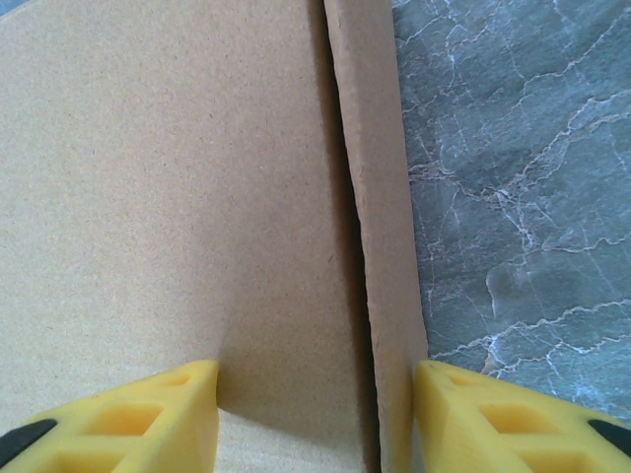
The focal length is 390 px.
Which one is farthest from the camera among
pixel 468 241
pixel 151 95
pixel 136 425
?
pixel 468 241

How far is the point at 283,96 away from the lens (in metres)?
0.081

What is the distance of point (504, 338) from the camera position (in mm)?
114

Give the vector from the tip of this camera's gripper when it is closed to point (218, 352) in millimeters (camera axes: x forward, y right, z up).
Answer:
(1, -25, 6)

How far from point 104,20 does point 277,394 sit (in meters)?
0.102

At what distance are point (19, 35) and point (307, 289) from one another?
11.2 cm

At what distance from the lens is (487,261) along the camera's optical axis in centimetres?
11.4

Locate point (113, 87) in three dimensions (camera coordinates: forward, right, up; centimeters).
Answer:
(9.8, -5.3, 3.8)

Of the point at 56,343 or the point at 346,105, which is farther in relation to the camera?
the point at 56,343

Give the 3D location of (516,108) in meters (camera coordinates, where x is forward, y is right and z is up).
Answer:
(0.106, 0.055, 0.035)

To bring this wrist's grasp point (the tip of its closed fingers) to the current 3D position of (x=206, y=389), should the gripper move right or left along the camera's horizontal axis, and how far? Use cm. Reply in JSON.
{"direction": "left", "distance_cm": 2.3}

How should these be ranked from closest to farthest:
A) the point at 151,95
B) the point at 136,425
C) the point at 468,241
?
1. the point at 136,425
2. the point at 151,95
3. the point at 468,241

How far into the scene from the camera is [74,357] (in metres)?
0.116

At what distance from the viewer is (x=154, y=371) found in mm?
103

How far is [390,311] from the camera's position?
8.3cm

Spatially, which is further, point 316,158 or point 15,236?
point 15,236

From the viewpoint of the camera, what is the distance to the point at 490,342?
116mm

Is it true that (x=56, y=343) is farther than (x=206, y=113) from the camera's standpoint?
Yes

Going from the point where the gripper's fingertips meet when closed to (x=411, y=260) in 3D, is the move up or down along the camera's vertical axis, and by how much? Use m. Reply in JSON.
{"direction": "up", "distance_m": 0.027}

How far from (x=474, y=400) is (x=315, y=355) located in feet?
0.107

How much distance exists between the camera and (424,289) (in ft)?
0.401

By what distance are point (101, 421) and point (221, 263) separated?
3.9 cm

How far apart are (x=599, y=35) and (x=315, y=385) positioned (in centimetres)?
11.1

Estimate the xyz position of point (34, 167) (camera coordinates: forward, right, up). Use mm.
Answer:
(114, -85, 20)

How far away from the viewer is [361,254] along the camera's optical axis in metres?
0.080

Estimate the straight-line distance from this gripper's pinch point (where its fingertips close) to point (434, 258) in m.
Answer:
0.052

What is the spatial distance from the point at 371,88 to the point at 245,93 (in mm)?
28
